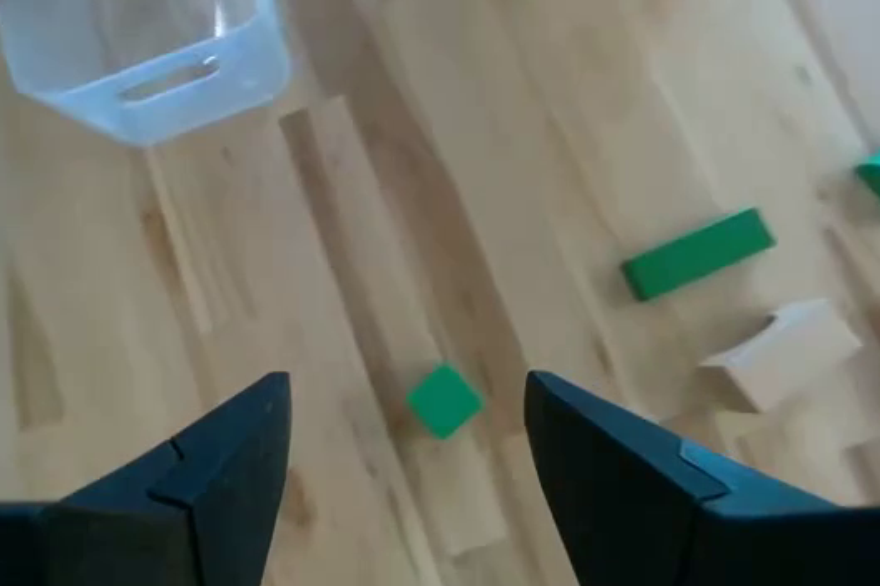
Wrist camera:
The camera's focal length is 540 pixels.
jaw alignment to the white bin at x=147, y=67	Left: 0.119 metres; up: 0.071 metres
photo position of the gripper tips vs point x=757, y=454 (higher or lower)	Higher
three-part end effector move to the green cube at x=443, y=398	Right: 0.030 metres; down: 0.090 metres; forward: 0.149 metres
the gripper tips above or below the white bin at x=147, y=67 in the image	Below
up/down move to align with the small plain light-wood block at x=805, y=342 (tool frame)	Down: 0.057 metres
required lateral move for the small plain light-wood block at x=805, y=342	Right
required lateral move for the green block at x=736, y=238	Right
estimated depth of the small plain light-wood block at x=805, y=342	0.266 metres
